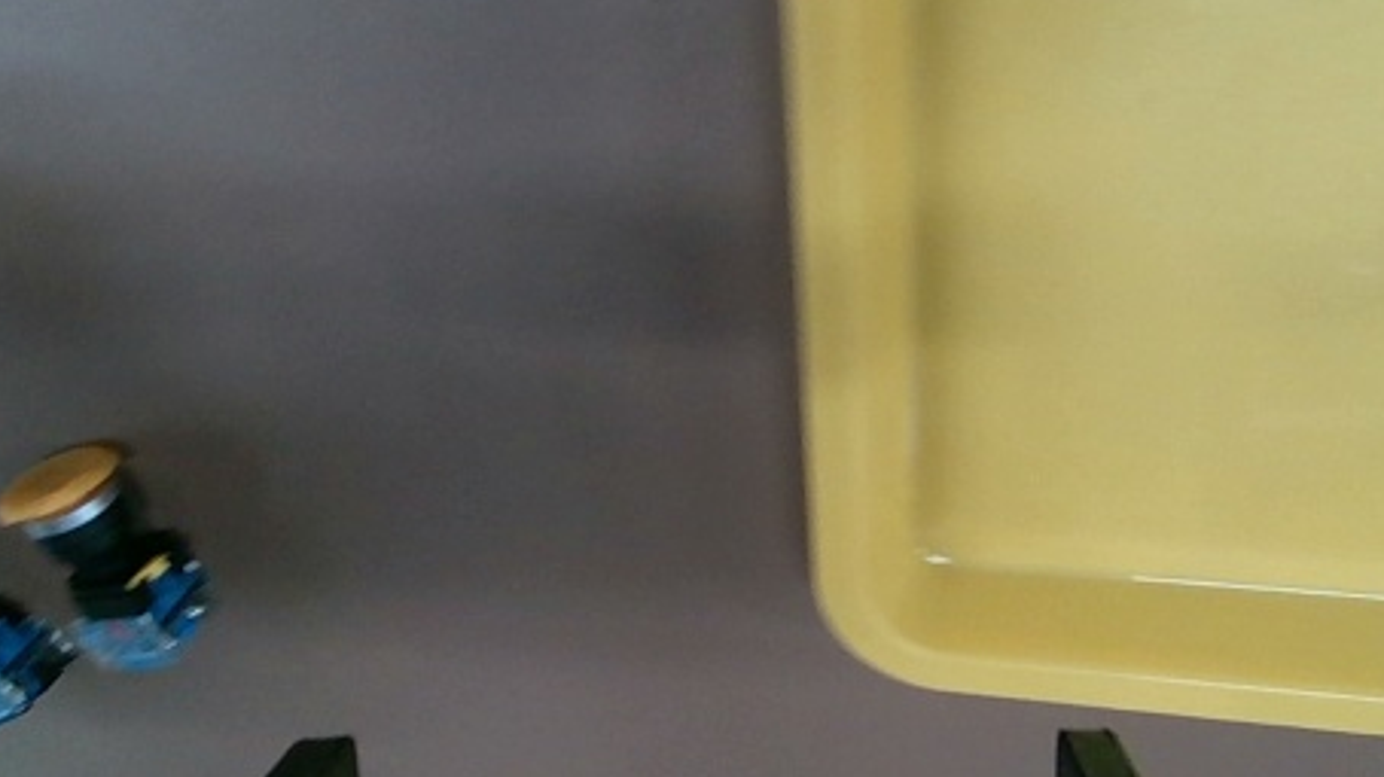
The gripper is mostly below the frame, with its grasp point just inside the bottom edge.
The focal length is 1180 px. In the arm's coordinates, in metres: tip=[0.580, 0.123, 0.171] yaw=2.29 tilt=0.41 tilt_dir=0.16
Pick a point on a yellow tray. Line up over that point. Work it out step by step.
Yellow tray: pixel (858, 202)
Where the gripper would land: (873, 294)
Error right in the image ≈ -0.003 m
Error up in the image ≈ 0.025 m
Image right, in the arm's axes = (cos(yaw), sin(yaw)) = (cos(2.29), sin(2.29)) = (-0.659, 0.752)
Image up, in the arm's axes = (-sin(yaw), cos(yaw)) = (-0.752, -0.659)
Move = error right × image right + error up × image up = -0.003 × (-0.659, 0.752) + 0.025 × (-0.752, -0.659) = (-0.017, -0.019) m
Target = tip + move = (0.580, 0.123) + (-0.017, -0.019) = (0.563, 0.104) m
Distance to move = √((-0.017)² + (-0.019)²) = 0.025 m
Lined up to begin with (within 0.02 m)? 0.025 ≥ 0.02, so no
